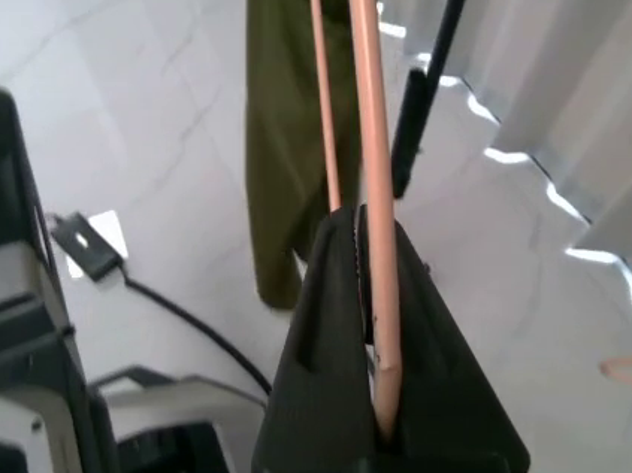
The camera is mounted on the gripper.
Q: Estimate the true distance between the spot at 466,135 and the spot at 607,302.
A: About 0.66 meters
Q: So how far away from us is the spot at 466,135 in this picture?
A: About 1.58 meters
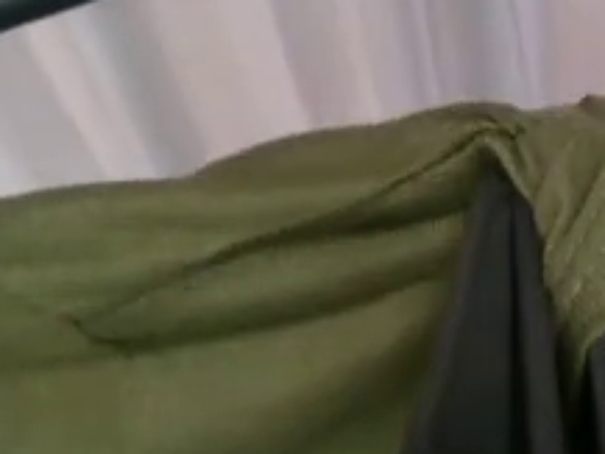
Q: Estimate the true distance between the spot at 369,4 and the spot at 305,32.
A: About 0.10 meters
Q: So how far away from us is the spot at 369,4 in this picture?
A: About 1.25 meters
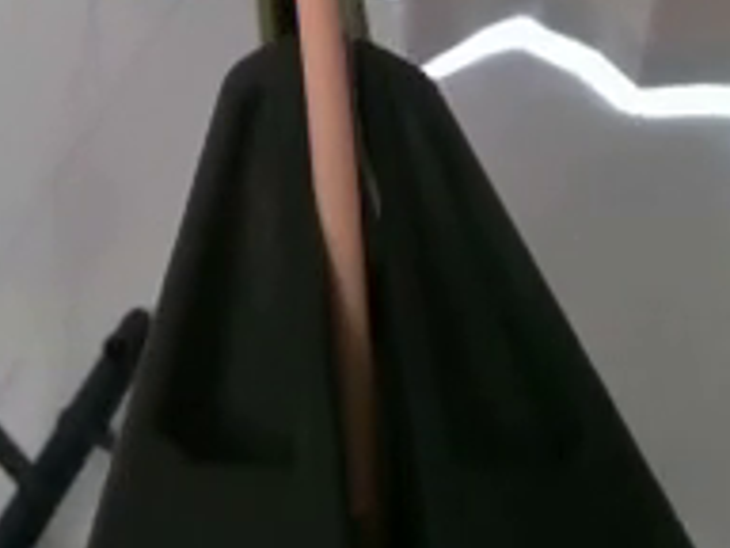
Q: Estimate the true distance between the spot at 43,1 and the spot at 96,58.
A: About 0.12 meters
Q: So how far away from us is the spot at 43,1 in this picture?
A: About 1.45 meters
